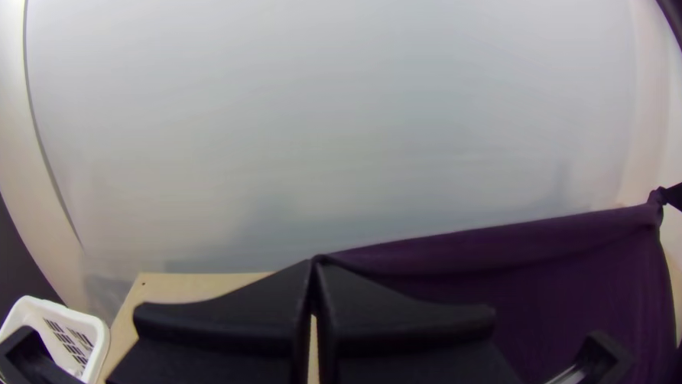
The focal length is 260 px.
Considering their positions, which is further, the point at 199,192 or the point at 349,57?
the point at 199,192

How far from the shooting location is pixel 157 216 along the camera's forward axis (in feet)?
1.435

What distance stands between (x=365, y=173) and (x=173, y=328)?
415 millimetres

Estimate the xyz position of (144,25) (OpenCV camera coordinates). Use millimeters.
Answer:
(-312, -282, 278)

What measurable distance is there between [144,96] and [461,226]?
0.652 metres

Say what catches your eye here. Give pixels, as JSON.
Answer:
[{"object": "purple-looking shirt", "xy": [560, 293]}]

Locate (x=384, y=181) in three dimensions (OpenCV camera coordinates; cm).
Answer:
(7.4, -1.8, 45.0)

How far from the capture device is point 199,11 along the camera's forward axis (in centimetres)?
29.0

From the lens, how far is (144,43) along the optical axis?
0.965 feet

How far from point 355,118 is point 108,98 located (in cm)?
45.5

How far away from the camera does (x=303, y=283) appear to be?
71mm

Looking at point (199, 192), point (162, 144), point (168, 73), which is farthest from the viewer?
point (199, 192)

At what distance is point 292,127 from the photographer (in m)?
0.393

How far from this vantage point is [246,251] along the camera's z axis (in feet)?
1.601

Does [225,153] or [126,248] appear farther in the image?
[126,248]

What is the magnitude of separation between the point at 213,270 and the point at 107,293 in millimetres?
493

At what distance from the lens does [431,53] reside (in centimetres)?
35.8

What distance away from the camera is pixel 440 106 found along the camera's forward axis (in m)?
0.399
